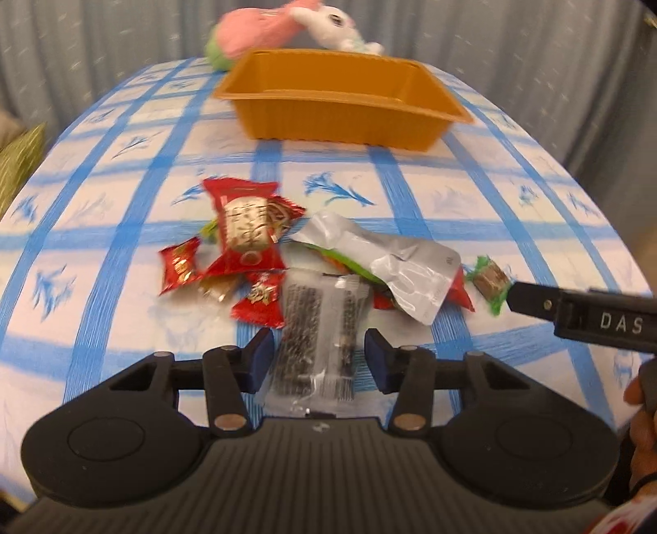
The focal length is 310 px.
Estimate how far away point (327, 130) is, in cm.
29.9
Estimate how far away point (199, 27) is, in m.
0.585
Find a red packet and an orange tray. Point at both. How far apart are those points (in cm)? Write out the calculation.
Red packet: at (261, 307), depth ≈ 16.9 cm
Orange tray: at (288, 106), depth ≈ 26.6 cm
Gap across the image ≈ 17.3 cm
Depth gap = 26.6 − 16.9 = 9.7 cm
Total distance = √(gap across the image² + depth gap²) = √(17.3² + 9.7²) = 19.8 cm
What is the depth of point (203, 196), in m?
0.249
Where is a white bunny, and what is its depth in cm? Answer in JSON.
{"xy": [334, 30], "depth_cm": 43.1}
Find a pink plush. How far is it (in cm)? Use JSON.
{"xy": [245, 28], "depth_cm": 42.3}
